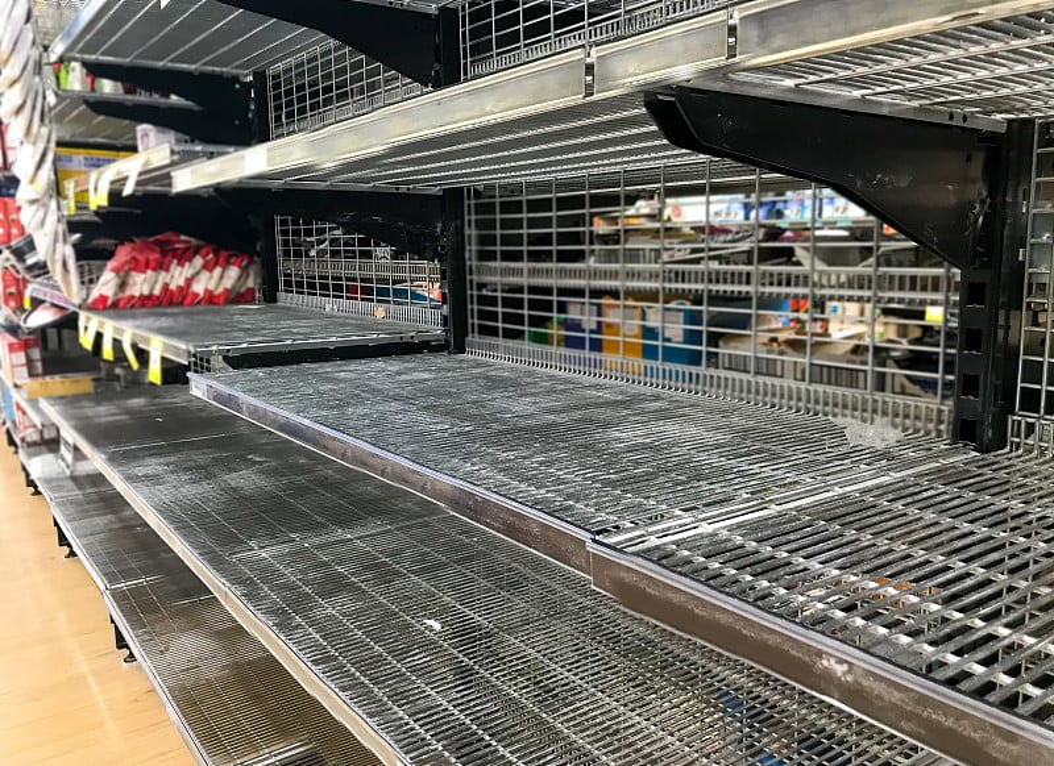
[INFO] foreground pick, the shelf back wire mesh at (716, 290) vs point (551, 536): point (551, 536)
[INFO] point (1007, 261) range from camera: 185 centimetres
[INFO] point (1005, 200) or point (88, 649) nearer camera: point (1005, 200)
